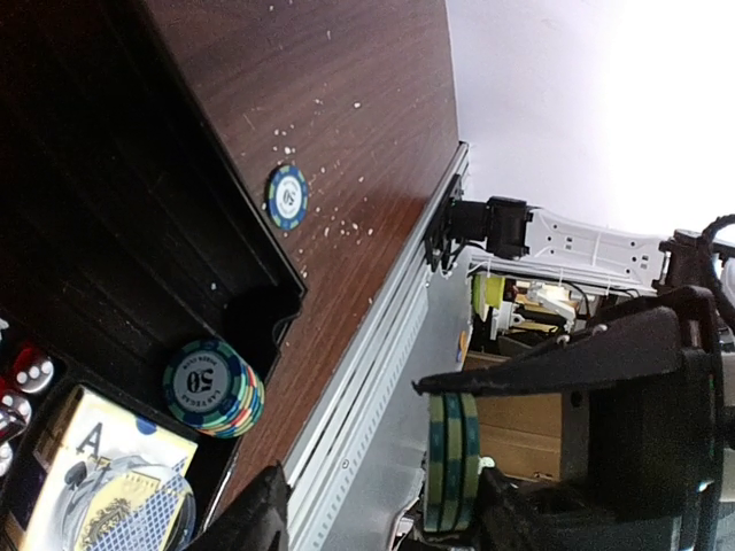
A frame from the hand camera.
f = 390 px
I'm trying to figure out how much farther back the point at column 639, row 115 is than the point at column 306, row 264. Any idea? A rough figure will do.
Something like 260 mm.
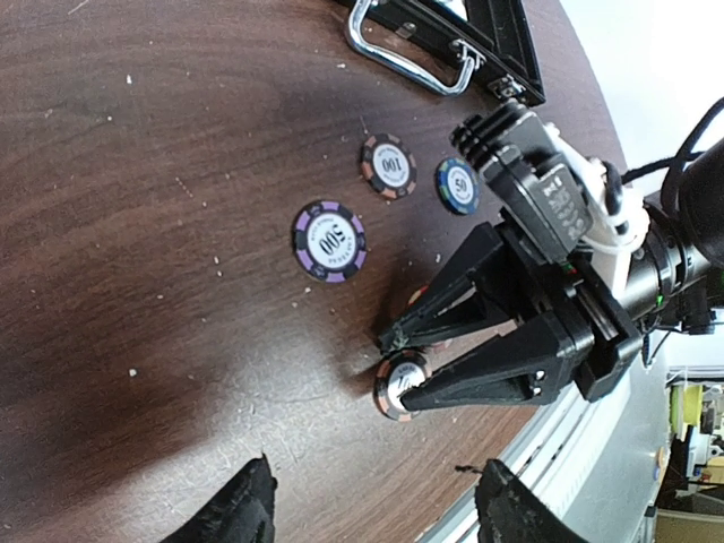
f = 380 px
I'm trying to figure out how much farther back the point at column 430, row 441 is than the point at column 284, row 324. Any idea? A rough figure will do.
Something like 46 mm.
